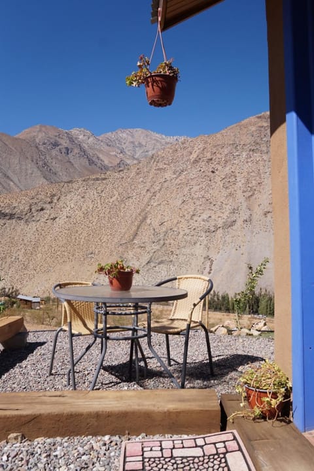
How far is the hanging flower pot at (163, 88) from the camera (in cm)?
310.2
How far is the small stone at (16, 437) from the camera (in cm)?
205.5
